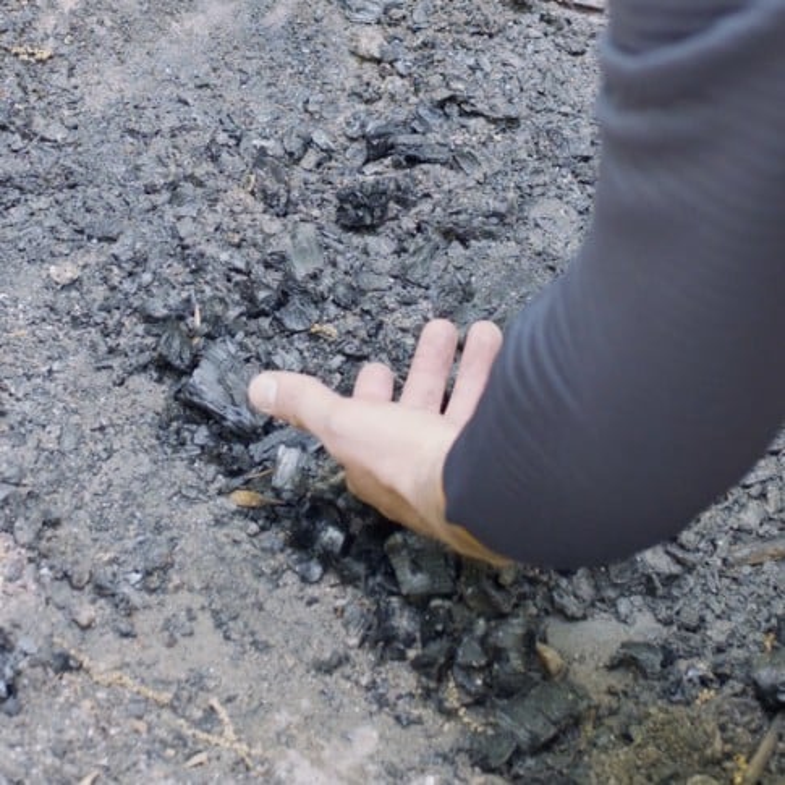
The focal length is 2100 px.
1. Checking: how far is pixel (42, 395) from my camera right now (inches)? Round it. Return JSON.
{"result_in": 57}
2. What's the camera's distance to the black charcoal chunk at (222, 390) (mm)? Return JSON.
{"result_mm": 1431}
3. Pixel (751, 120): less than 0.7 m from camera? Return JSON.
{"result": false}
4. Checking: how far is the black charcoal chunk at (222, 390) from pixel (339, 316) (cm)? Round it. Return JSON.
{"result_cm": 12}
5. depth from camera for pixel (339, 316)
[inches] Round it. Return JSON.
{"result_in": 59}
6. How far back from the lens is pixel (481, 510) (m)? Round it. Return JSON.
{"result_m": 1.14}
